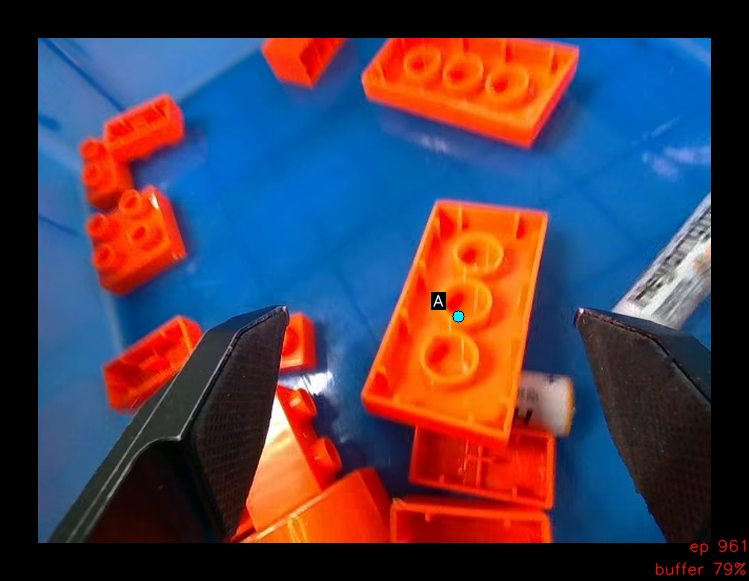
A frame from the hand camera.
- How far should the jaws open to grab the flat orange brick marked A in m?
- 0.033 meters
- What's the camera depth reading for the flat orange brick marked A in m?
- 0.108 meters
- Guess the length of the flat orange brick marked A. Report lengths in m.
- 0.063 meters
